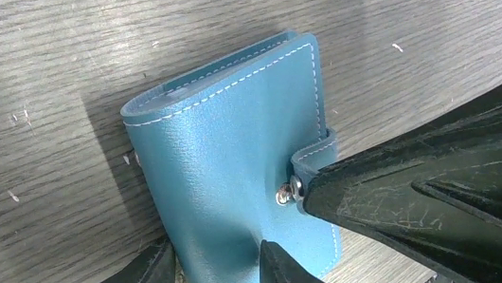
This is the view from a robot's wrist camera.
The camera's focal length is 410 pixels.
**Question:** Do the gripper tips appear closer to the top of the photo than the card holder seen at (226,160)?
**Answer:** No

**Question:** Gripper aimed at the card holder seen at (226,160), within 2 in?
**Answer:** Yes

